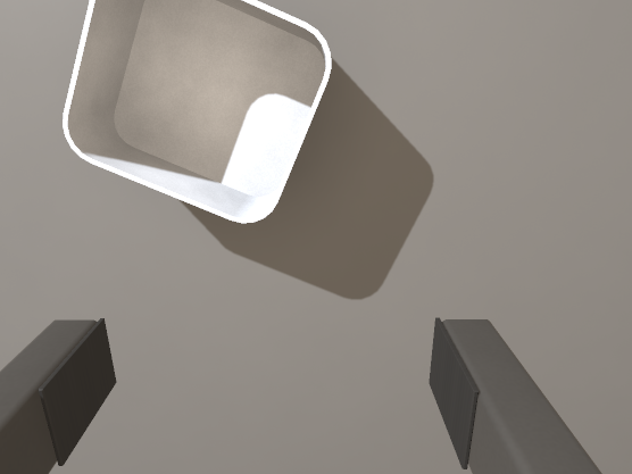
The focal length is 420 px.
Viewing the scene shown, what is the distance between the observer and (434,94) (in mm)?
201

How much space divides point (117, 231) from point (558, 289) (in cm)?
24.0

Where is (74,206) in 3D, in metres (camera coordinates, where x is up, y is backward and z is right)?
(0.017, -0.222, -0.130)

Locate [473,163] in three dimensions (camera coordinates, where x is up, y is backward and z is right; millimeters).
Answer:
(37, -211, 78)

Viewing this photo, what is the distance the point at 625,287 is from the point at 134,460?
12.24 inches

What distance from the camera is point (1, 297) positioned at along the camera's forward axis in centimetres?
24.0

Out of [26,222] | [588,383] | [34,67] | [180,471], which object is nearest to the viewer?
[34,67]

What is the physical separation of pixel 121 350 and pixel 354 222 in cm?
15.8

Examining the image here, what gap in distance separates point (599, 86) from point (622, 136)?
0.027 m

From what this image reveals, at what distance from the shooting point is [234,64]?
0.195 m

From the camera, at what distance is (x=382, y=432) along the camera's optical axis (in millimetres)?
266

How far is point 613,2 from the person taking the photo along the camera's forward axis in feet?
0.616

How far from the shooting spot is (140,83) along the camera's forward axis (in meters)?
0.198

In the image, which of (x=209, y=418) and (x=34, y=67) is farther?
(x=209, y=418)

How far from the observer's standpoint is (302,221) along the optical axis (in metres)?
0.222

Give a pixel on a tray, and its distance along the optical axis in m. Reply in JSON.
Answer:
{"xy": [192, 86], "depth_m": 0.198}

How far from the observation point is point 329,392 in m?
0.257
